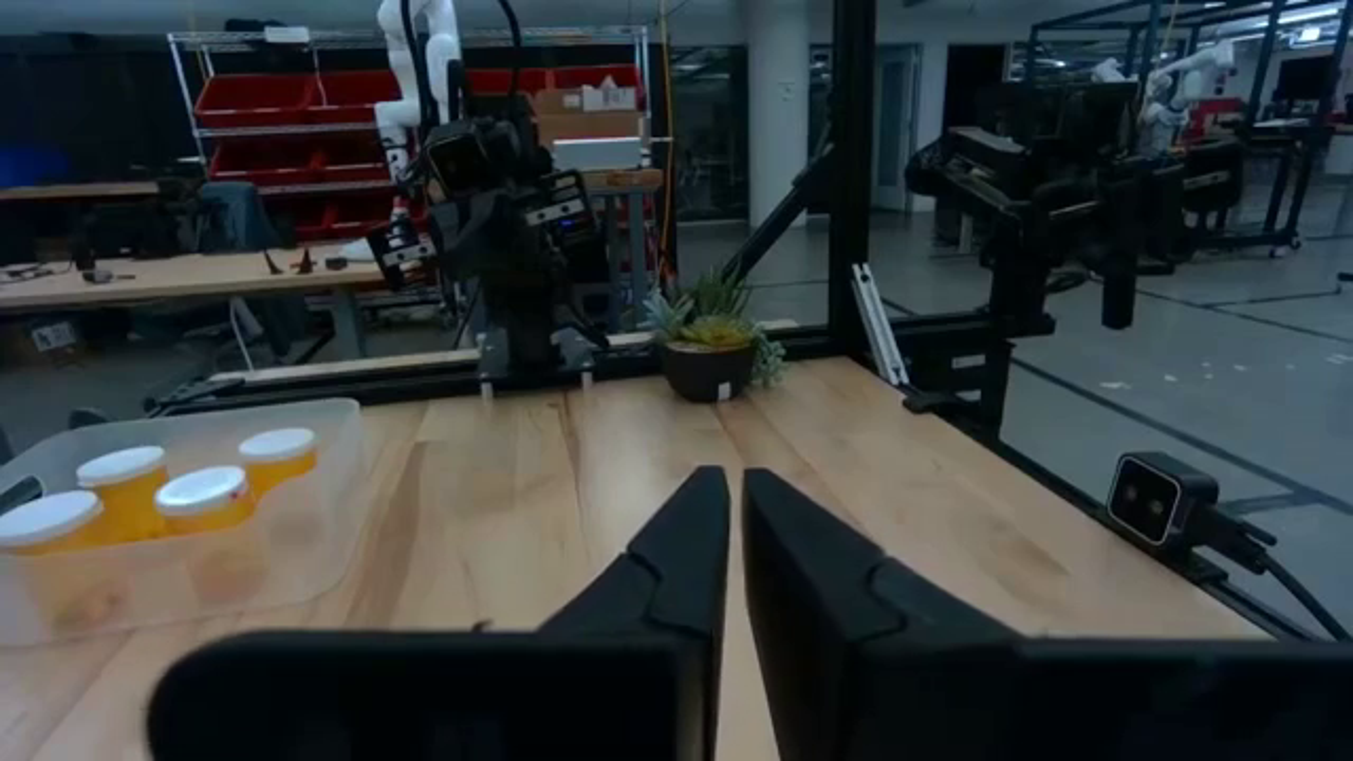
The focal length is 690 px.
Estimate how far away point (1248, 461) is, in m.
2.290
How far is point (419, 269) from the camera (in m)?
0.560
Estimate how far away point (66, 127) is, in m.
3.734
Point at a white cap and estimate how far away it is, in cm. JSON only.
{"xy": [130, 463], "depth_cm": 42.6}
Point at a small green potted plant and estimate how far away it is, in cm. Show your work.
Location: (721, 356)
Endpoints: (697, 282), (735, 397)
Span in pixels = sqrt((735 - 697)**2 + (397 - 282)**2) = 121 px
Actual span ~ 12.4 cm
Depth = focal length * actual span / span in pixels = 690 * 12.4 / 121 = 70.7 cm
